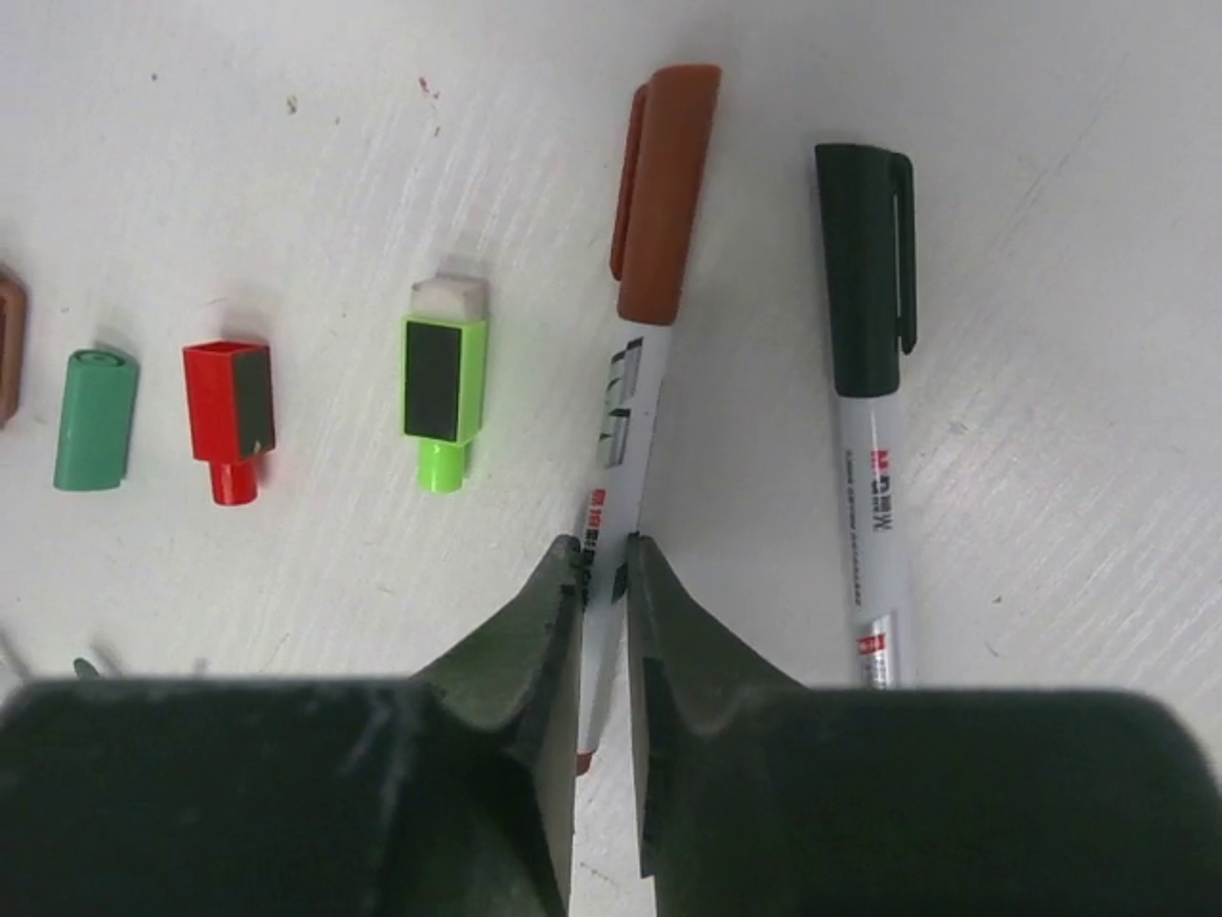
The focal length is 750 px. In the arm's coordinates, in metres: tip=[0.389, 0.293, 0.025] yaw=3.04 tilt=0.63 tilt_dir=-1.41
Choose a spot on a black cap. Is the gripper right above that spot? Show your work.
Black cap: at (863, 180)
Where the gripper would land: (607, 550)
Error right in the image ≈ 0.043 m
Error up in the image ≈ 0.070 m
Image right, in the arm's axes = (cos(yaw), sin(yaw)) = (cos(3.04), sin(3.04)) = (-0.995, 0.101)
Image up, in the arm's axes = (-sin(yaw), cos(yaw)) = (-0.101, -0.995)
Move = error right · image right + error up · image up = 0.043 · (-0.995, 0.101) + 0.070 · (-0.101, -0.995) = (-0.050, -0.065) m
Target = tip + move = (0.389, 0.293) + (-0.050, -0.065) = (0.339, 0.228) m
Length of the move = √((-0.050)² + (-0.065)²) = 0.082 m
Lined up (within 0.02 m)? 0.082 ≥ 0.02, so no
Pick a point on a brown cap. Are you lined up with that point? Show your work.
Brown cap: at (673, 106)
Where the gripper would land: (607, 550)
Error right in the image ≈ 0.012 m
Error up in the image ≈ 0.082 m
Image right, in the arm's axes = (cos(yaw), sin(yaw)) = (cos(3.04), sin(3.04)) = (-0.995, 0.101)
Image up, in the arm's axes = (-sin(yaw), cos(yaw)) = (-0.101, -0.995)
Move = error right · image right + error up · image up = 0.012 · (-0.995, 0.101) + 0.082 · (-0.101, -0.995) = (-0.020, -0.080) m
Target = tip + move = (0.389, 0.293) + (-0.020, -0.080) = (0.369, 0.213) m
Length of the move = √((-0.020)² + (-0.080)²) = 0.082 m
Lined up (within 0.02 m)? 0.082 ≥ 0.02, so no
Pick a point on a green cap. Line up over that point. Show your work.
Green cap: at (100, 390)
Where the gripper would land: (607, 550)
Error right in the image ≈ -0.110 m
Error up in the image ≈ 0.029 m
Image right, in the arm's axes = (cos(yaw), sin(yaw)) = (cos(3.04), sin(3.04)) = (-0.995, 0.101)
Image up, in the arm's axes = (-sin(yaw), cos(yaw)) = (-0.101, -0.995)
Move = error right · image right + error up · image up = -0.110 · (-0.995, 0.101) + 0.029 · (-0.101, -0.995) = (0.107, -0.040) m
Target = tip + move = (0.389, 0.293) + (0.107, -0.040) = (0.496, 0.253) m
Length of the move = √(0.107² + (-0.040)²) = 0.114 m
Lined up before moving (within 0.02 m)? 0.114 ≥ 0.02, so no
